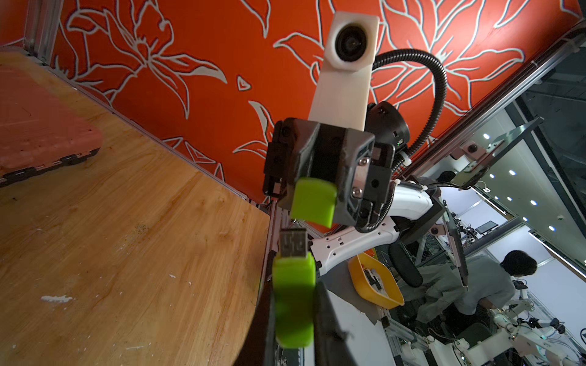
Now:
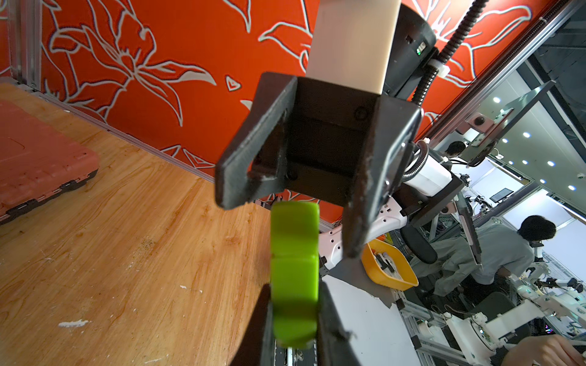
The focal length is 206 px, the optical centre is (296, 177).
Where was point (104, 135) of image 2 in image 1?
[108, 117]
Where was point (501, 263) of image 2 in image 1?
[484, 294]
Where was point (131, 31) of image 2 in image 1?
[151, 21]
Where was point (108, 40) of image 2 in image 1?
[127, 26]
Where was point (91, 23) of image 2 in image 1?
[113, 8]
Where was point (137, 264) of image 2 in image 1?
[128, 247]
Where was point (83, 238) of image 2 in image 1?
[77, 214]
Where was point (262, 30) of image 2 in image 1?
[278, 37]
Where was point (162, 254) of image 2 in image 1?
[155, 241]
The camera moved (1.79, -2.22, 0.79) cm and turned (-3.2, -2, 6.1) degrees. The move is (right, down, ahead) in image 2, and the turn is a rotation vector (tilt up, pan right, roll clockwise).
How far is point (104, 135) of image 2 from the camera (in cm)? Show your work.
Match in image 1: (108, 117)
Lens distortion: small
Corrected for the turn = (108, 117) rotated by (3.2, 2, -6.1) degrees = (112, 126)
Disparity in y = 126 - 135 = -9 px, too small to triangulate
Depth ≈ 51.7 cm
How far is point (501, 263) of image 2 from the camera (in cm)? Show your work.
Match in image 1: (484, 294)
Lens distortion: small, but non-square pixels can throw off triangulation
Depth ≈ 197.2 cm
